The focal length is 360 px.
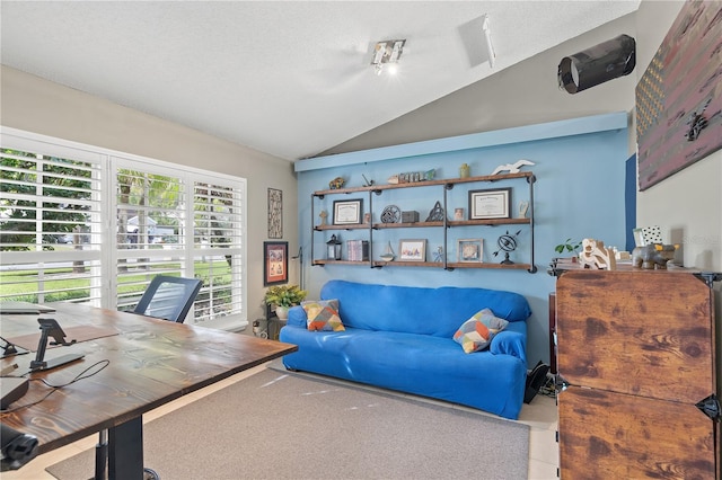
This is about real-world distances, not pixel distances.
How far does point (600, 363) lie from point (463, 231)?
8.17 ft

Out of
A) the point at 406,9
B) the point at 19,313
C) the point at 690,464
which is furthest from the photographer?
the point at 406,9

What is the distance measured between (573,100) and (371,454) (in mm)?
3483

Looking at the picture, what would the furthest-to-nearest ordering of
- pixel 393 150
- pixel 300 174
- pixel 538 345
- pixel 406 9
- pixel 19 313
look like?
1. pixel 300 174
2. pixel 393 150
3. pixel 538 345
4. pixel 406 9
5. pixel 19 313

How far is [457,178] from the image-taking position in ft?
12.3

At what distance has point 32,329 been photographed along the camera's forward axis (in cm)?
166

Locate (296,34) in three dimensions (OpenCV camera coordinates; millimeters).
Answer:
(-464, -1473, 2561)

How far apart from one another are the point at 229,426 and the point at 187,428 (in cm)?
28

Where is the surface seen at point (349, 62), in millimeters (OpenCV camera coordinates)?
(-99, -1485, 2990)

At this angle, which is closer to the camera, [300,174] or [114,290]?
[114,290]

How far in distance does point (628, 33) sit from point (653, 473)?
11.7ft

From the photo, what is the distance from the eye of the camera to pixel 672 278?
128 centimetres

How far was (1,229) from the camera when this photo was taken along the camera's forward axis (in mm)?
2283

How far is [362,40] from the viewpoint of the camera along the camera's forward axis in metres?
2.73

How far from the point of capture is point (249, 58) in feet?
8.87

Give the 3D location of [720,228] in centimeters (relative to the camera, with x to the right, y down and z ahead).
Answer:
(127, -4, 126)

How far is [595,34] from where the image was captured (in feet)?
10.9

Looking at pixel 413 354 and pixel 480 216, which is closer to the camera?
pixel 413 354

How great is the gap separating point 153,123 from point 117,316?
1962mm

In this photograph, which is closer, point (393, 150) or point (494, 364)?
point (494, 364)

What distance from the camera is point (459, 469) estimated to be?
6.65 feet

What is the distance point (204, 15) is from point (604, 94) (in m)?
3.36

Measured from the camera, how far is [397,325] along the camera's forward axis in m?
3.71
